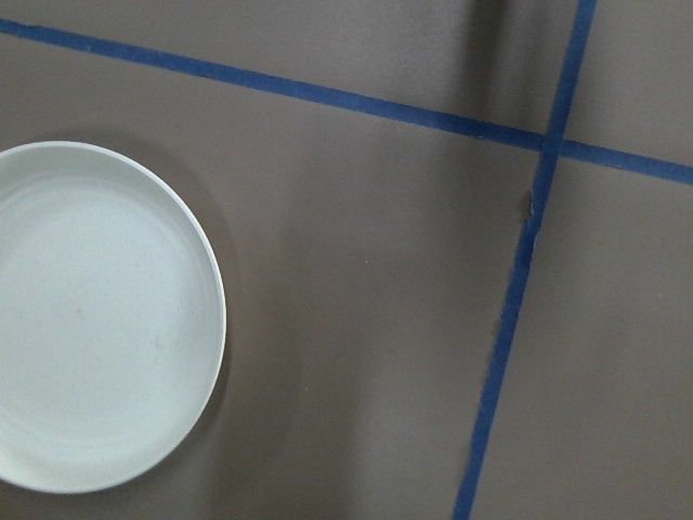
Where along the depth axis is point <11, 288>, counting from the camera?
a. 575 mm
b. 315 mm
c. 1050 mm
b. 315 mm
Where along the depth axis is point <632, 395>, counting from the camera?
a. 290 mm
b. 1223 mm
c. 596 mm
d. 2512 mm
a. 290 mm
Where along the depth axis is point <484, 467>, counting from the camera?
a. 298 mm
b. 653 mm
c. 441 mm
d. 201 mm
a. 298 mm
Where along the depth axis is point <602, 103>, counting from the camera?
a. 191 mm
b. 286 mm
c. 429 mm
b. 286 mm
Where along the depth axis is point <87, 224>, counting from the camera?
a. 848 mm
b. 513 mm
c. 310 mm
c. 310 mm
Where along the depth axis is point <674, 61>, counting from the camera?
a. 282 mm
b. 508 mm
a. 282 mm
